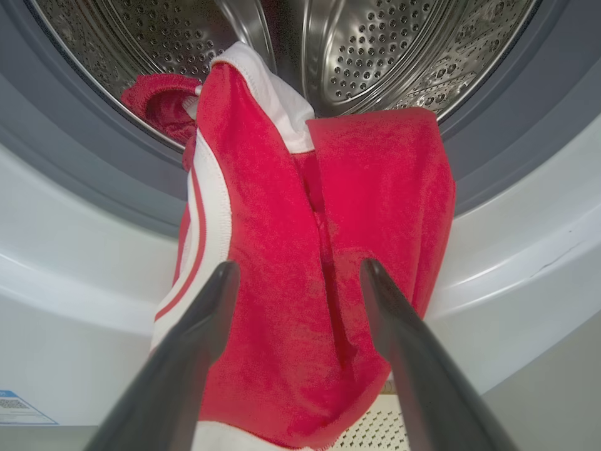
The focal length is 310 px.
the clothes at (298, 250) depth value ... 175 mm
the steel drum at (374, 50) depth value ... 444 mm
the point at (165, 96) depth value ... 221 mm
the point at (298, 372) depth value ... 191 mm
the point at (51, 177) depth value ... 148 mm
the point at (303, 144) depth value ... 192 mm
